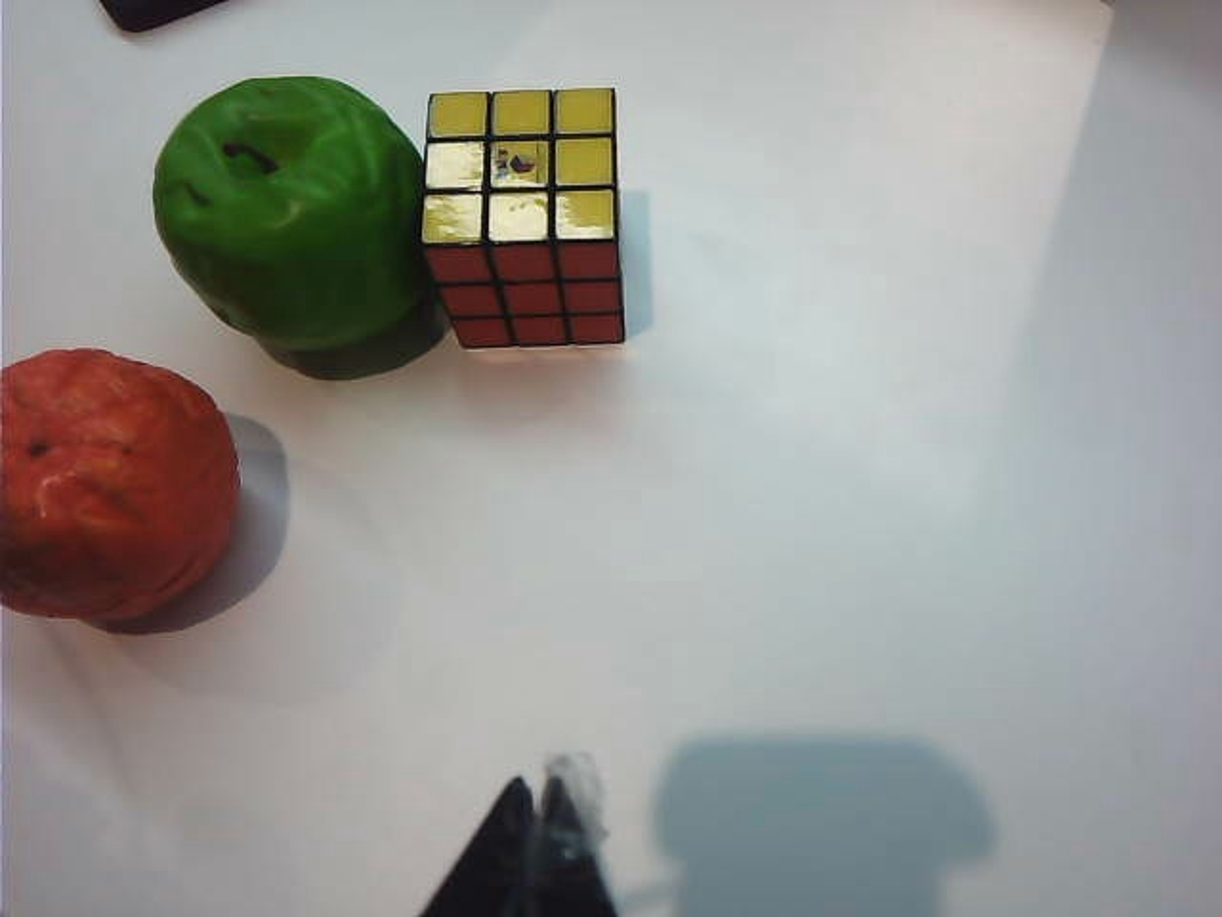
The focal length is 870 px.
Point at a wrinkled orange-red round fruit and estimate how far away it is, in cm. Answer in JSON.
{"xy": [121, 457], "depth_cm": 21.6}
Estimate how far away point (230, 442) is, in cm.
25.2
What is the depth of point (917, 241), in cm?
31.0
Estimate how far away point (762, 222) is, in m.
0.32
